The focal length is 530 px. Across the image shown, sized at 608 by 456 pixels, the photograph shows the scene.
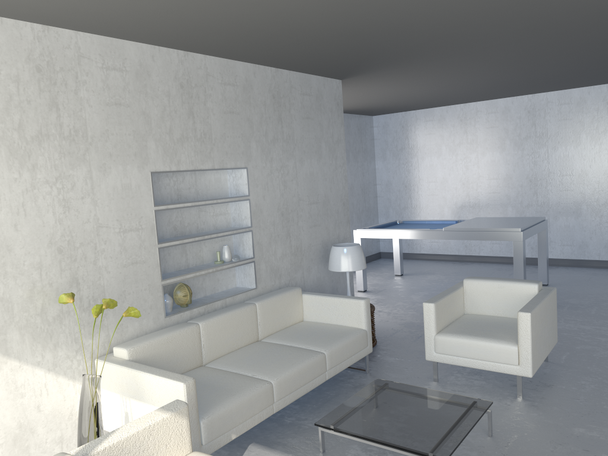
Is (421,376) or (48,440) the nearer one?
(48,440)

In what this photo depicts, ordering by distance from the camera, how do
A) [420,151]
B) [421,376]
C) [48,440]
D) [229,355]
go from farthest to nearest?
[420,151] → [421,376] → [229,355] → [48,440]

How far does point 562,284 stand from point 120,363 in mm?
5577

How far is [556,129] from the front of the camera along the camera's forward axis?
24.4 feet

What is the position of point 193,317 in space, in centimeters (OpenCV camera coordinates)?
(-79, 64, 376)

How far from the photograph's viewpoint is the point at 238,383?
313cm

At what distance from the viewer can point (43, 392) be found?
290 cm

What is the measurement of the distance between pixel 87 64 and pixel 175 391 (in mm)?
1944

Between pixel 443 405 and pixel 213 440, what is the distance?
1.33 metres

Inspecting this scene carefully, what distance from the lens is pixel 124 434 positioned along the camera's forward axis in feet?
7.02

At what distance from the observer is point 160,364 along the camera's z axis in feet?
10.6

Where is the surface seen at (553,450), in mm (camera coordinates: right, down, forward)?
(1359, 1213, 2873)

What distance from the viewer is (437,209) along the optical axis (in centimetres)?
864

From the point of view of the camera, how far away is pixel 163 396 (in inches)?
108

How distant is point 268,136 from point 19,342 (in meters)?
2.44

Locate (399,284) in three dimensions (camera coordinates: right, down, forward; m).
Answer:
(1.31, 0.77, 7.17)

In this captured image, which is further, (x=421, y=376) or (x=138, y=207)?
(x=421, y=376)

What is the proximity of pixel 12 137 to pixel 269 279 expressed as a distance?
227 centimetres

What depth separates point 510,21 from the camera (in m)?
3.50

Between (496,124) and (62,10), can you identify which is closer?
(62,10)

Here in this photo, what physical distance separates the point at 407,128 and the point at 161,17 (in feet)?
21.0

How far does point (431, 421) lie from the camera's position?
2900mm

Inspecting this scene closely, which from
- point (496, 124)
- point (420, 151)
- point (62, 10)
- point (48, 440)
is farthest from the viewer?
point (420, 151)
